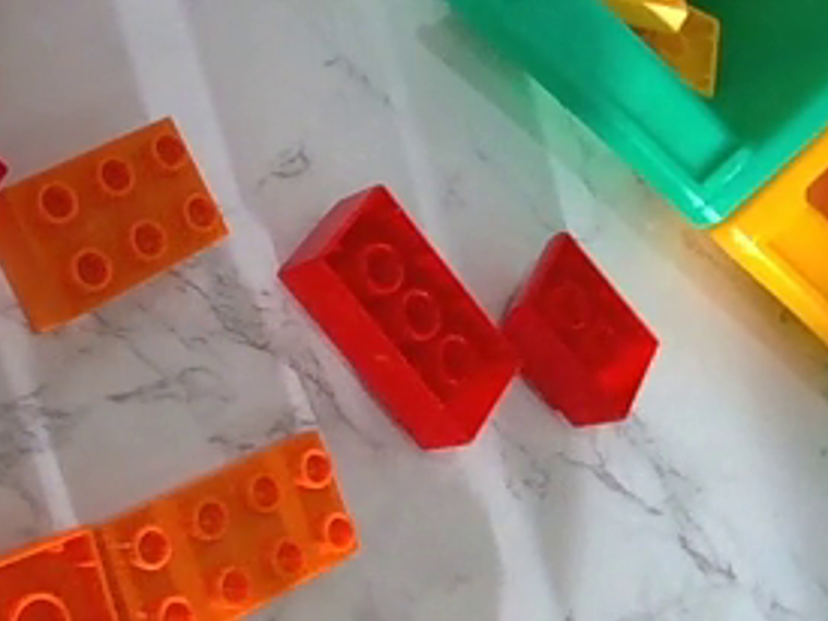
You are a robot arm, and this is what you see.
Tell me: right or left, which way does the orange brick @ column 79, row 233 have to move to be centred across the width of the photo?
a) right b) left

a

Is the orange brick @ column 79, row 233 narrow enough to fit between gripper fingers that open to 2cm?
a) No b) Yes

a

